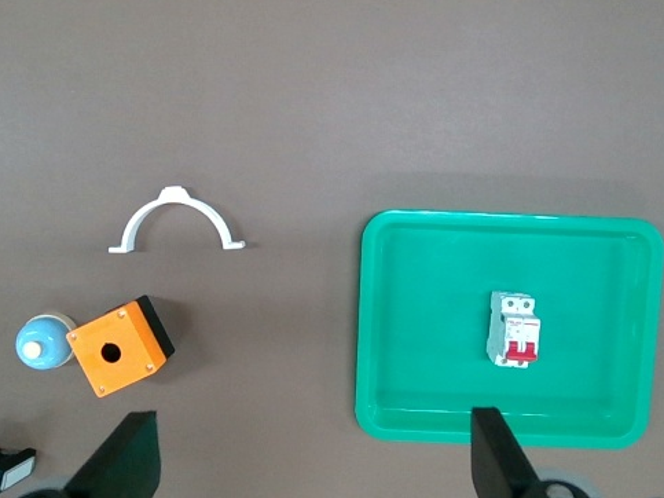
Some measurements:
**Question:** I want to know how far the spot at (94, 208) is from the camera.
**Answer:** The spot at (94, 208) lies at roughly 617 mm from the camera.

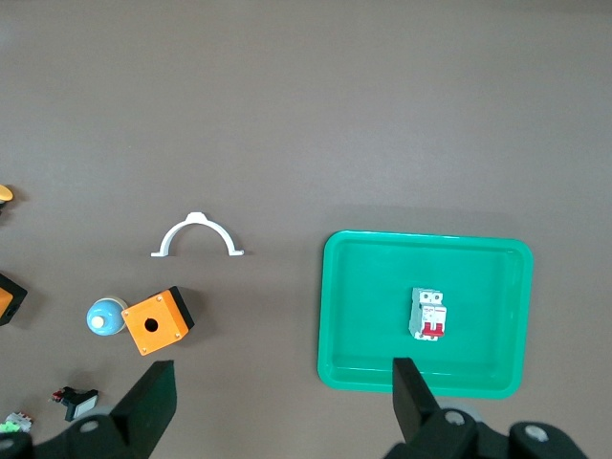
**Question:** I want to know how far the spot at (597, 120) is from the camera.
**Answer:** The spot at (597, 120) lies at roughly 587 mm from the camera.

